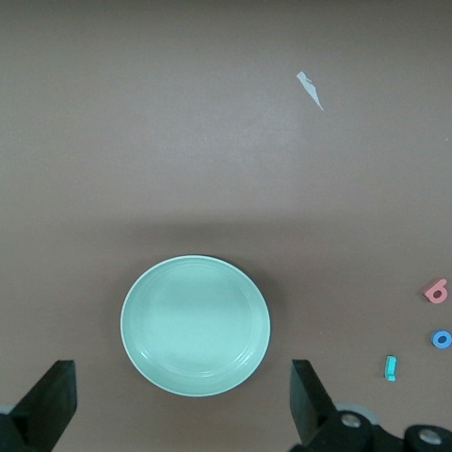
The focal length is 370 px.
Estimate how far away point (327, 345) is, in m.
0.503
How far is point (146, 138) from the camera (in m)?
0.469
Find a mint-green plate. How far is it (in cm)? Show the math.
Position in the image: (195, 317)
Edge pixels: (121, 325), (269, 325)
Span in pixels = 269 − 121 = 148 px
Physical span ≈ 19.7 cm
Distance = focal length × physical span / span in pixels = 370 × 19.7 / 148 = 49.2 cm
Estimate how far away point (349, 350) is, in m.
0.503
